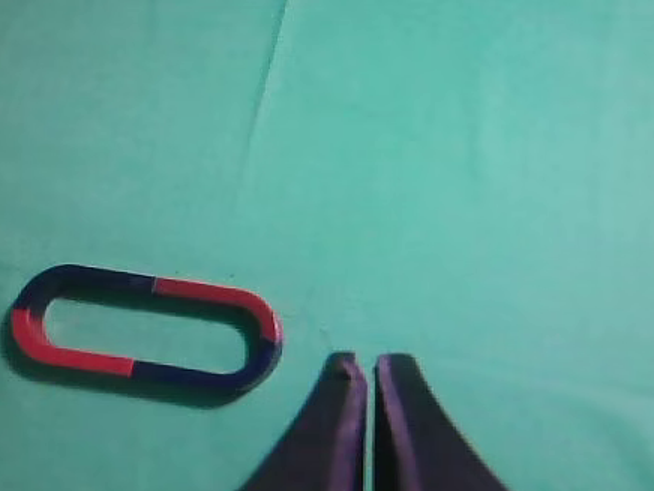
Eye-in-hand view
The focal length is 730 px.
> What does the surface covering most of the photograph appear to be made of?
Cloth or fabric
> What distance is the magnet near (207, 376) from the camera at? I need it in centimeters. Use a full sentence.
The magnet near (207, 376) lies at roughly 44.6 cm from the camera.
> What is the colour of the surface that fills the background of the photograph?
The surface is green, with a slightly bluish tint.
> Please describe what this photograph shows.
Two U-shaped pieces, each part red and part dark blue or black and resembling horseshoe magnets, are placed end to end in an elongated loop on a green cloth, with the dark jaws of a gripper visible at the bottom edge.
